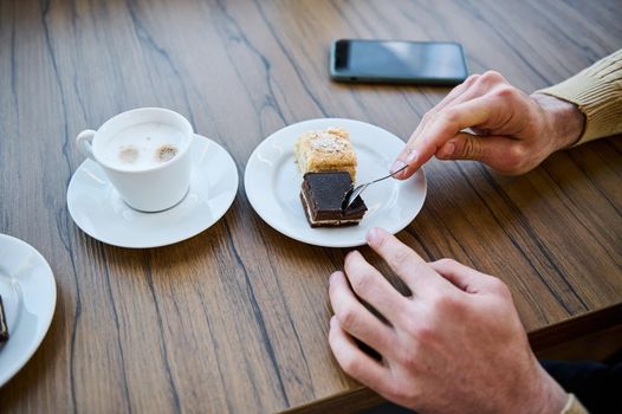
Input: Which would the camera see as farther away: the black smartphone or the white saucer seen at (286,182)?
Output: the black smartphone
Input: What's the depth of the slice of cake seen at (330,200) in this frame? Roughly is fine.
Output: 57 centimetres
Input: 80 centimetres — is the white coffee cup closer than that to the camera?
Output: yes
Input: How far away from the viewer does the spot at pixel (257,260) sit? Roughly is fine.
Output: 57 centimetres
